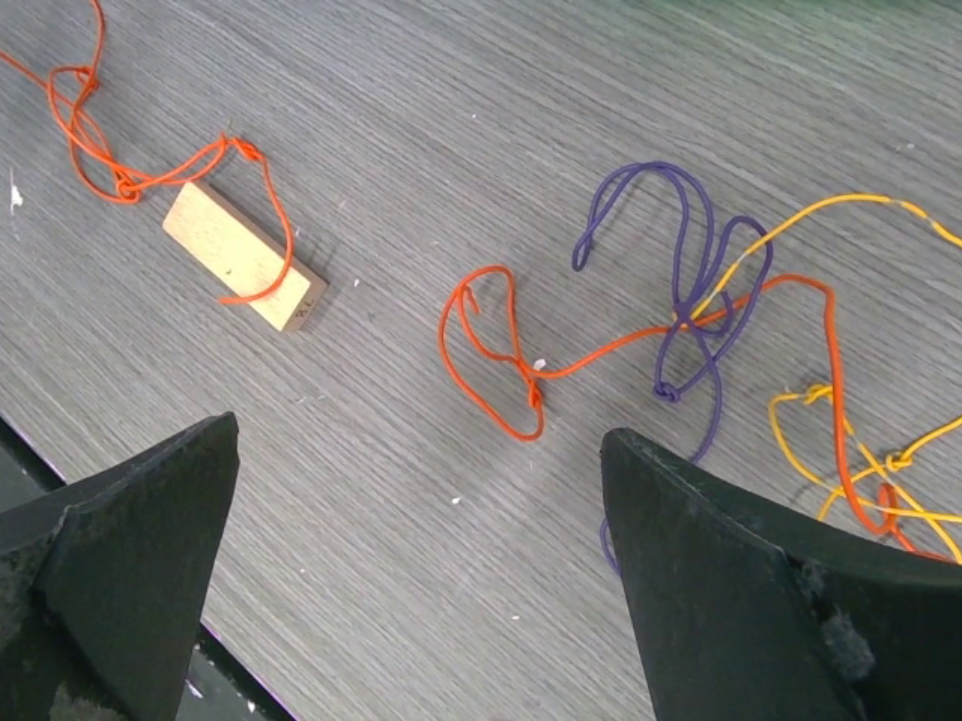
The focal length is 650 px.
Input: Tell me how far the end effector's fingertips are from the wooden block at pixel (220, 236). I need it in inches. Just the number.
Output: 6.3
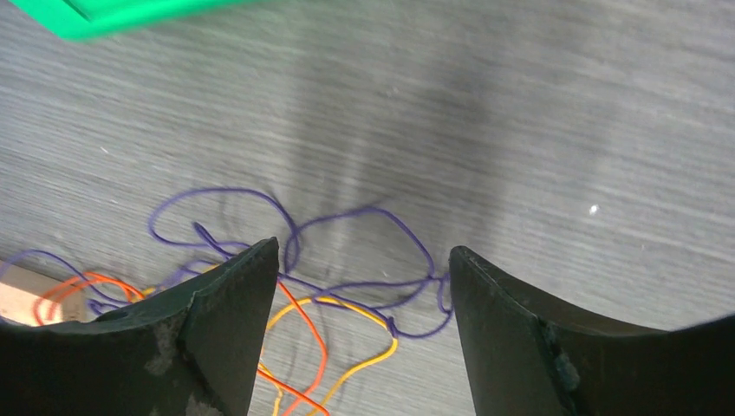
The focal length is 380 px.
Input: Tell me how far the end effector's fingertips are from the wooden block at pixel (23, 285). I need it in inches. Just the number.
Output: 7.6
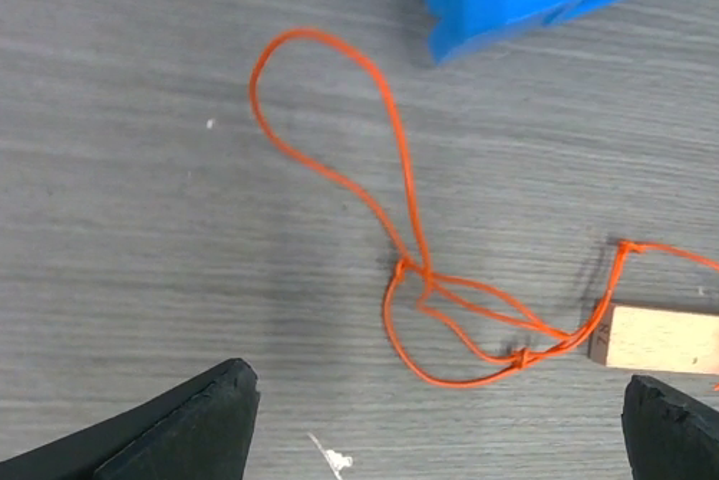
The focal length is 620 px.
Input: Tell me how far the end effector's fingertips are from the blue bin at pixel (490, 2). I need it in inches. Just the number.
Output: 4.1
